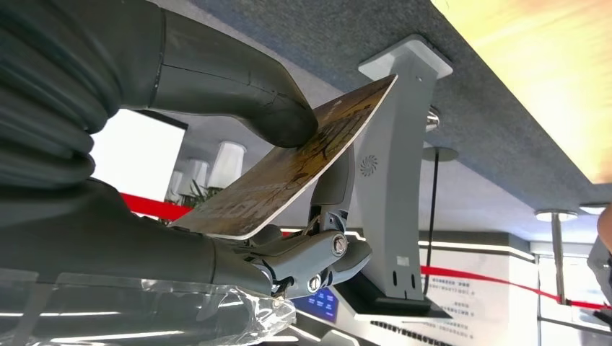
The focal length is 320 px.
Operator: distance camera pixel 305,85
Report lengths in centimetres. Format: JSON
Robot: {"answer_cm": 178.4}
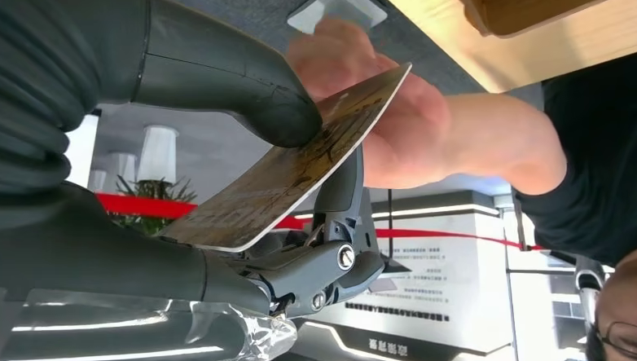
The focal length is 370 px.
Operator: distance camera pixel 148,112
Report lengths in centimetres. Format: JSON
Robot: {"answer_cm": 257.5}
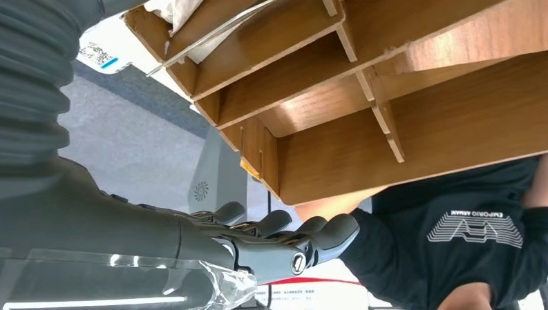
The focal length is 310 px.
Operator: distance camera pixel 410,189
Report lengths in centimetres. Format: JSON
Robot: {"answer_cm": 77.7}
